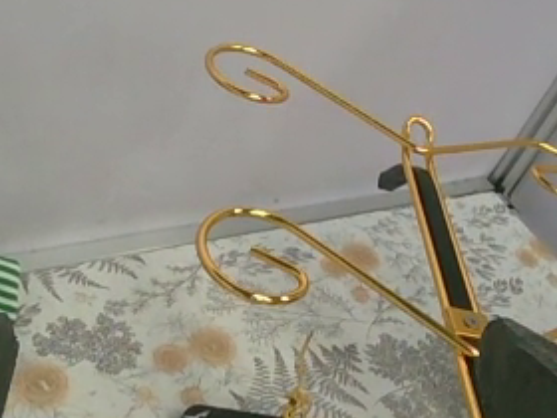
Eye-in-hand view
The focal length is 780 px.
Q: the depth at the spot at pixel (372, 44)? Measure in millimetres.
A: 712 millimetres.
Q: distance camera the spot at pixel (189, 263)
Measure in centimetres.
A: Estimated at 70.9 centimetres.
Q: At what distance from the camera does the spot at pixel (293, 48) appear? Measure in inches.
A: About 26.1 inches from the camera.
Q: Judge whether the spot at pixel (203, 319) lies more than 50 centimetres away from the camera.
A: Yes
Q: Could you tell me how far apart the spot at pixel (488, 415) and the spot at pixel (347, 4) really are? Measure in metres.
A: Around 0.556 metres, point to point.
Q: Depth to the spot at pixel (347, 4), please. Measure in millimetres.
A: Its depth is about 658 millimetres.
